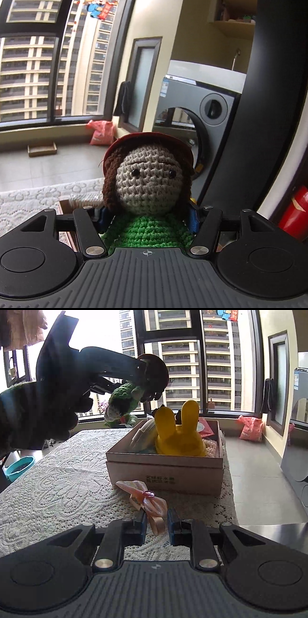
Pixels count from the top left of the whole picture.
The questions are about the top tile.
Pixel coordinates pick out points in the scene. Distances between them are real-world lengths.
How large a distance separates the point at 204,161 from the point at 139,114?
0.84 metres

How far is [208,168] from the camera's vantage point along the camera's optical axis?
1.04m

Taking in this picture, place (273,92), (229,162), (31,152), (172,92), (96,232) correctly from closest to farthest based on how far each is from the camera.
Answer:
(96,232) < (273,92) < (229,162) < (172,92) < (31,152)

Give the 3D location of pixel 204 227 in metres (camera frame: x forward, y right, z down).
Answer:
(0.074, 0.023, 0.034)

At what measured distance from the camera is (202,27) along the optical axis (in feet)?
4.00

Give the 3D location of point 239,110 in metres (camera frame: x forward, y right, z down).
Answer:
(0.859, 0.461, -0.235)

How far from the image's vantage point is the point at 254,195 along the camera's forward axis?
33.12 inches

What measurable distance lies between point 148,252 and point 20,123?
1.87m

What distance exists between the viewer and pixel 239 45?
135.9 cm

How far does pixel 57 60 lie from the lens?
1340 mm

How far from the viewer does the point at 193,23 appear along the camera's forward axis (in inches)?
45.41

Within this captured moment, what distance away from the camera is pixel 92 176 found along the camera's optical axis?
133.0 cm

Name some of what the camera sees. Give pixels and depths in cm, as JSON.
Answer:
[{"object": "crocheted doll", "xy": [146, 186], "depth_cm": 10.6}]

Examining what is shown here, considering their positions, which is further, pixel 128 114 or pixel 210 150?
pixel 128 114

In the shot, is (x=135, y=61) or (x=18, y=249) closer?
(x=18, y=249)

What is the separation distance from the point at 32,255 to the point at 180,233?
0.08m

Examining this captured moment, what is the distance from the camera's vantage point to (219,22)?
3.866 ft

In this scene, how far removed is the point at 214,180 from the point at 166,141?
39.67 inches
